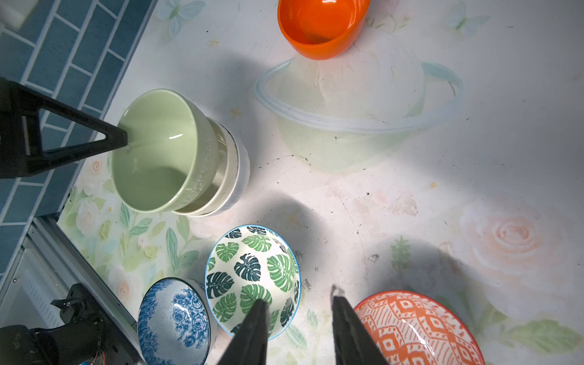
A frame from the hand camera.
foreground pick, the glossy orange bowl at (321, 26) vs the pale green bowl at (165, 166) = pale green bowl
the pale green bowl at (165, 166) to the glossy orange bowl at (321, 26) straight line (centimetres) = 27.4
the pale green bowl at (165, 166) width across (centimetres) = 10.9
